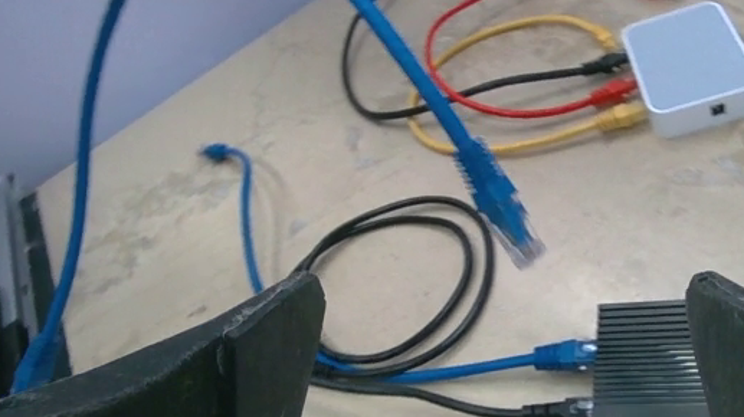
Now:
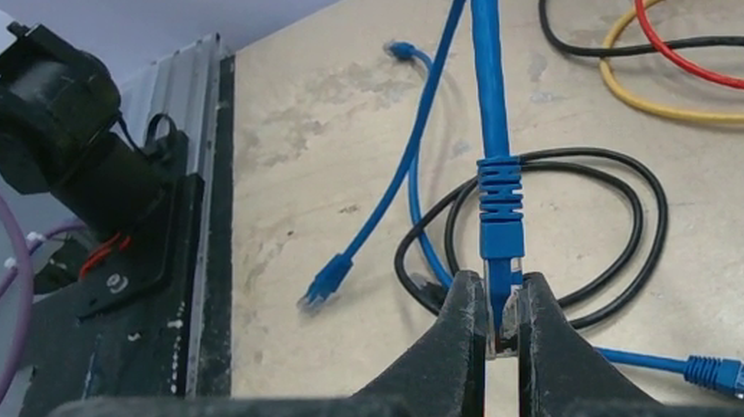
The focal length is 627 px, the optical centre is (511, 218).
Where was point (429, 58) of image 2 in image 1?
[245, 153]
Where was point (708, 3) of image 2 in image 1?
[490, 53]
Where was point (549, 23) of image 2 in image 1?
[355, 97]
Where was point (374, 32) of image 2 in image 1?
[186, 139]
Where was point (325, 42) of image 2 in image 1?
[136, 158]
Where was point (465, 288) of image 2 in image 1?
moved
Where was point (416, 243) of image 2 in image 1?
hidden
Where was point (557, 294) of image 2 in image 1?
[413, 331]
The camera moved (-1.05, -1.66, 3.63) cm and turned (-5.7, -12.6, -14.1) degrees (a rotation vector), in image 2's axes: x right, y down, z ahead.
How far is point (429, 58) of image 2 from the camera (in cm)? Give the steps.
Match in image 1: (245, 153)
Lens distortion: small
Corrected for the turn = (245, 153) rotated by (5.7, 12.6, 14.1) degrees = (421, 51)
Shift in x = 421 - 429 = -8 px, too small to triangulate
Depth by eye ≈ 53.2 cm
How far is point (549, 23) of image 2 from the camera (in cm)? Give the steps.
Match in image 1: (355, 97)
Lens distortion: small
Corrected for the turn = (355, 97) rotated by (5.7, 12.6, 14.1) degrees = (534, 17)
Shift in x = 534 - 549 = -15 px
Pixels from centre = 534 - 511 = 23 px
Depth = (focal length × move right - pixels from centre × move ahead) / shift = (627 × (-1.05) - 23 × 3.63) / (-15) = (-658.35 - 83.49) / (-15) = -741.84 / (-15) = 49.5 cm
